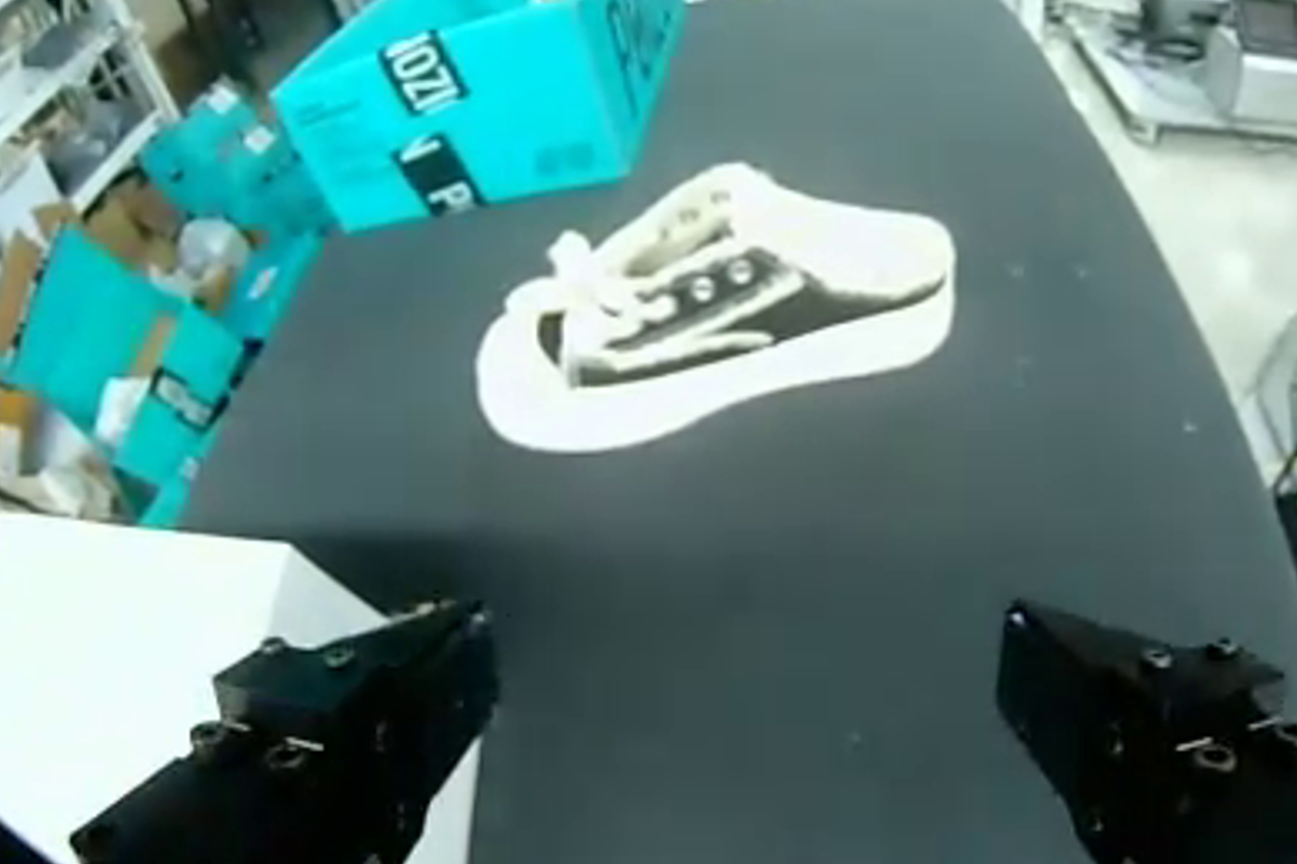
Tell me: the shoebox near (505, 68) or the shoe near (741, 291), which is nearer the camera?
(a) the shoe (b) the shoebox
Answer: a
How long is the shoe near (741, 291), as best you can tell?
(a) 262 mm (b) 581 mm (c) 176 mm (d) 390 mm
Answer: a
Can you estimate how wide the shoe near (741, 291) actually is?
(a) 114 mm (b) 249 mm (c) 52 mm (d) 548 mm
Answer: a
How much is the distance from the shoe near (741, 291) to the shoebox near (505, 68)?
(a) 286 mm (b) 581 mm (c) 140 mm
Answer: a
